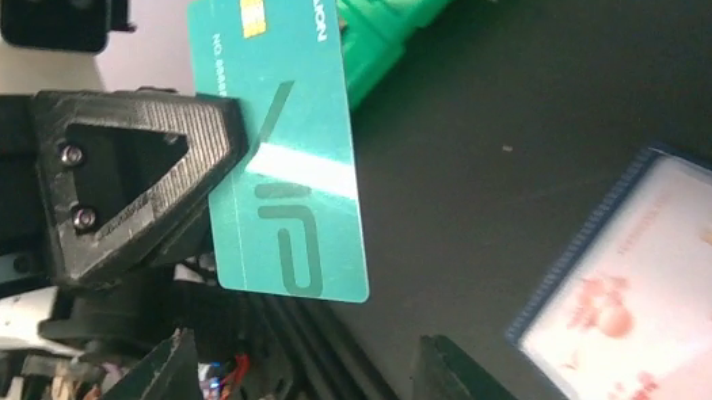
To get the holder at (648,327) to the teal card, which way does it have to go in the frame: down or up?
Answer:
up
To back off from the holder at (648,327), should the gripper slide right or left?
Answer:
left
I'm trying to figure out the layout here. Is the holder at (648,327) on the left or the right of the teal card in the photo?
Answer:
right
